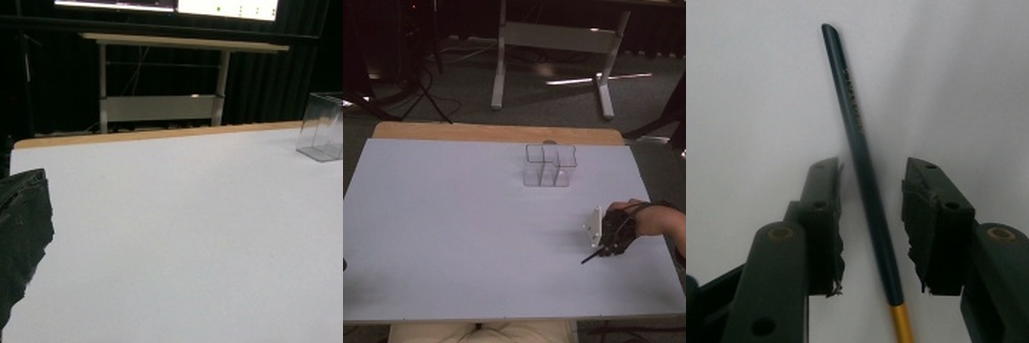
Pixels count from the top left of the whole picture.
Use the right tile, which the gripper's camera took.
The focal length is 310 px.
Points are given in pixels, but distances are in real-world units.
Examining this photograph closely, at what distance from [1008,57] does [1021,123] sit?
25mm

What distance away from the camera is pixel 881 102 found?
114 mm

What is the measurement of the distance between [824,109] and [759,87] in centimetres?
2.4

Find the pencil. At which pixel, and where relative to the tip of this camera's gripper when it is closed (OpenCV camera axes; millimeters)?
(853, 108), offset (-4, -29, 0)

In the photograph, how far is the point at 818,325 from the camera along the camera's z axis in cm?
13.9

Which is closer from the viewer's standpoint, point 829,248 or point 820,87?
point 829,248

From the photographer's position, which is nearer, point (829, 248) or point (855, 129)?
point (829, 248)

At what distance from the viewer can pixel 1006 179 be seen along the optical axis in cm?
12.5

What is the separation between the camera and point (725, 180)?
11.9 centimetres

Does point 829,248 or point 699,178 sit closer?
point 829,248

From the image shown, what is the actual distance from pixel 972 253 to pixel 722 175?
9.3cm

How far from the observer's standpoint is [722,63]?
10.8 cm

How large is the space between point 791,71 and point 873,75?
0.097 ft

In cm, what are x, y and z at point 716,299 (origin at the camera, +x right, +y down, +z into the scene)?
(-2.9, 2.6, 6.3)

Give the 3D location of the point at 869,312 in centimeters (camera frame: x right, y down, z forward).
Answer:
(0.5, 6.3, 13.9)

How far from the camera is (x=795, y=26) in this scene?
0.106 metres

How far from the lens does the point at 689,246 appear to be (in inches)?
4.95

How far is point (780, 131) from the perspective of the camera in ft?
0.377
